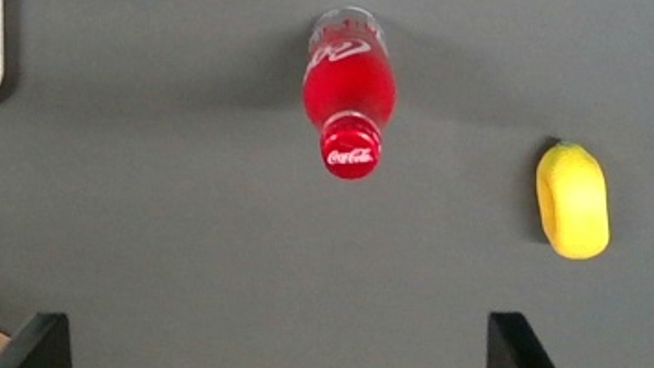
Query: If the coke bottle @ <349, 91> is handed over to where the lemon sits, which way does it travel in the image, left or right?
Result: right
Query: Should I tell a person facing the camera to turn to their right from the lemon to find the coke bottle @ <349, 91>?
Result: yes
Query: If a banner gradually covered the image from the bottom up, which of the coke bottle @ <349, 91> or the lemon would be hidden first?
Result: the lemon
